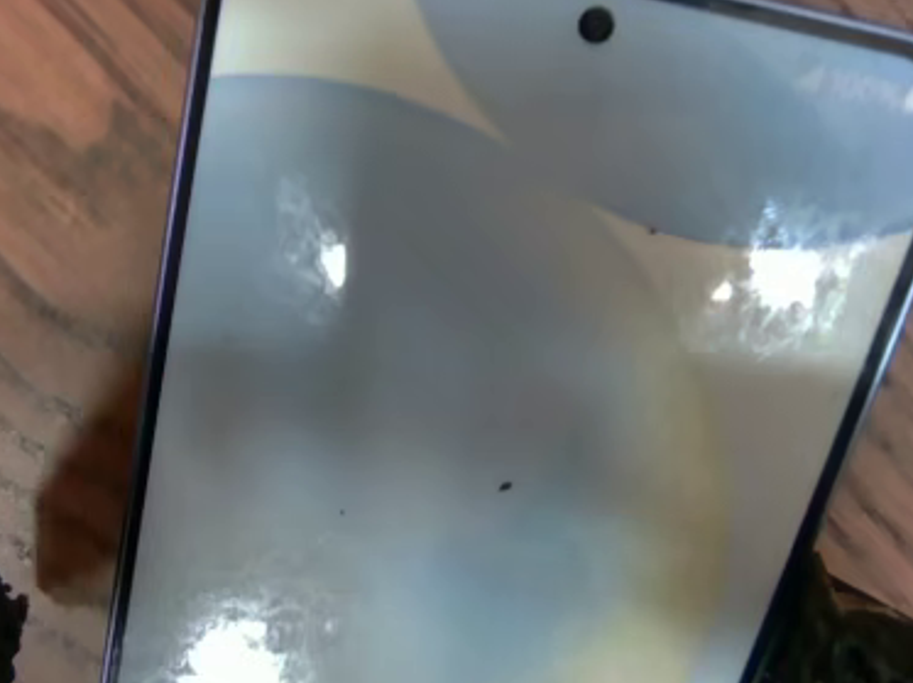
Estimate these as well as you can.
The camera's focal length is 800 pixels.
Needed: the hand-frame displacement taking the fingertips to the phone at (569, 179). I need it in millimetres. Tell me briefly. Should be 18 mm right, 50 mm up and 6 mm forward.
